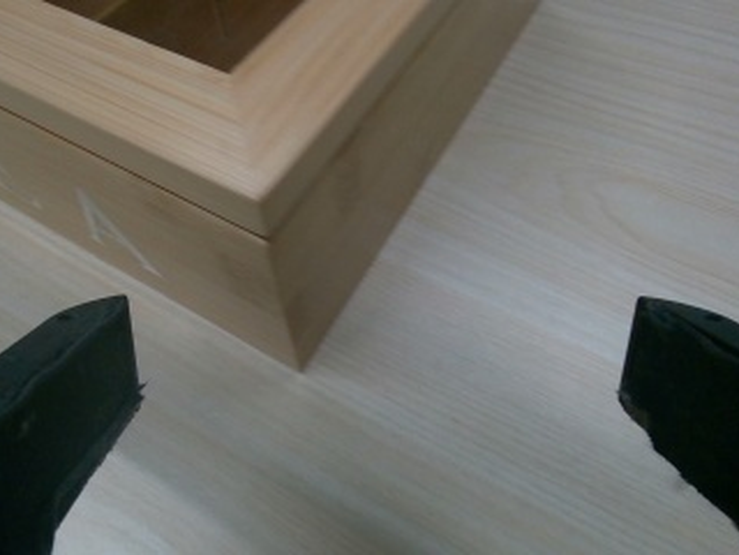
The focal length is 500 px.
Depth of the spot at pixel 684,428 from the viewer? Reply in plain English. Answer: From where the picture was taken, the spot at pixel 684,428 is about 79 mm away.
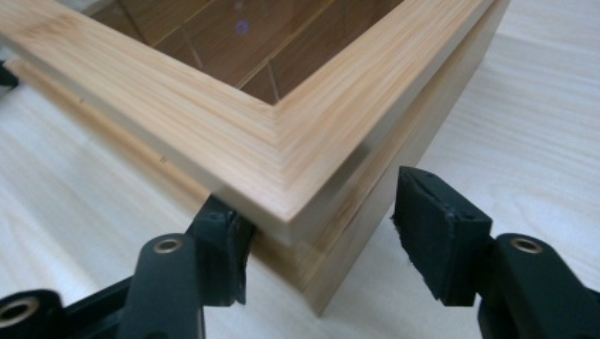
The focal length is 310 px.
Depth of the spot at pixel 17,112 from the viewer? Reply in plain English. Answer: From where the picture was taken, the spot at pixel 17,112 is about 272 mm away.
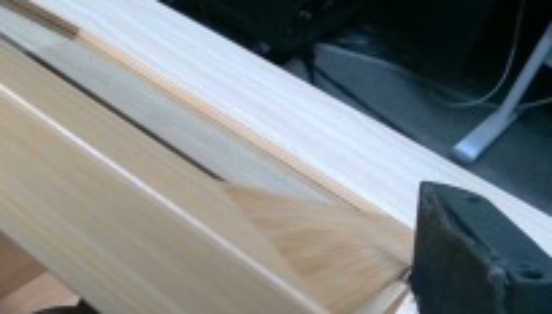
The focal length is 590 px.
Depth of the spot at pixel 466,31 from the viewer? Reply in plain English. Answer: From where the picture was taken, the spot at pixel 466,31 is about 2030 mm away.
